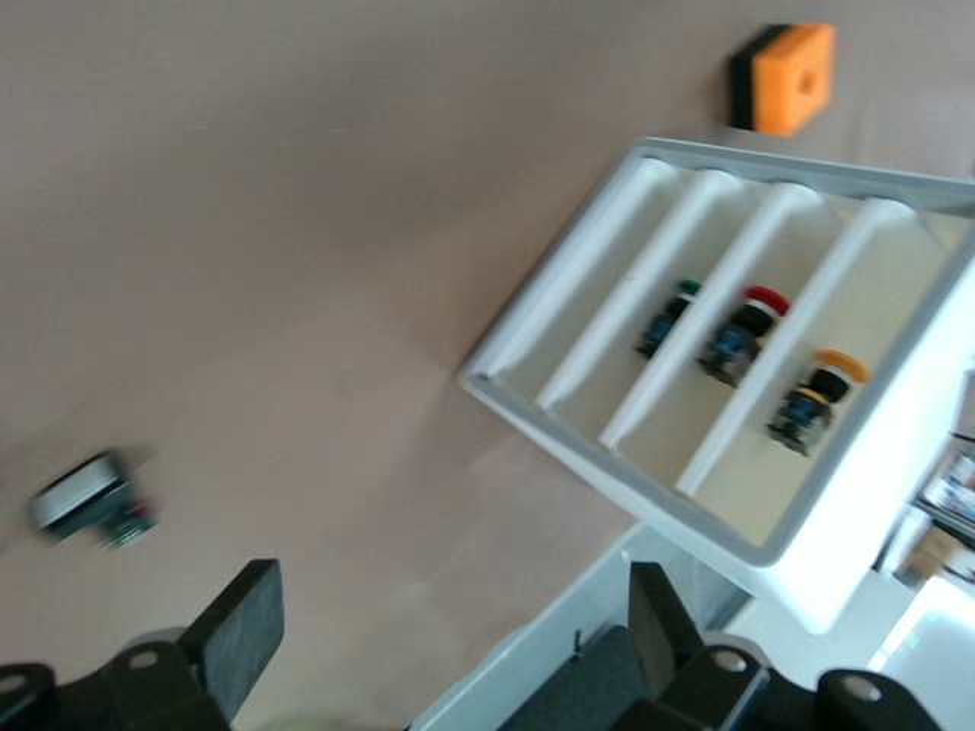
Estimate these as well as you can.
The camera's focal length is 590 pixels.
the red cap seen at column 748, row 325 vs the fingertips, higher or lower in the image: Higher.
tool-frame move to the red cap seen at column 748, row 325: 8.4 in right / 2.9 in up / 12.3 in forward.
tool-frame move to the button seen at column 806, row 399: 9.6 in right / 0.7 in up / 10.9 in forward.
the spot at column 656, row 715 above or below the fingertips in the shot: Below.
